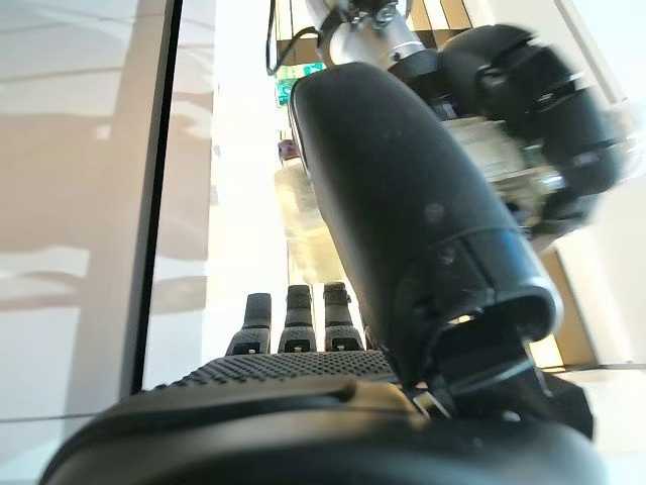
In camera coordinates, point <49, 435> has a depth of 23.0 centimetres.
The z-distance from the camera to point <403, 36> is 21.5 centimetres.
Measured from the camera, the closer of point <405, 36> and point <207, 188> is point <405, 36>.
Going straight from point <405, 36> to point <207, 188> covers 18.9 centimetres.
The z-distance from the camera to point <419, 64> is 20.6 centimetres.
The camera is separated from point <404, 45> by 21.4 centimetres.
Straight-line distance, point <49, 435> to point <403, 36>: 39.4 centimetres.
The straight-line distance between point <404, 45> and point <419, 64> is 2.1 centimetres.
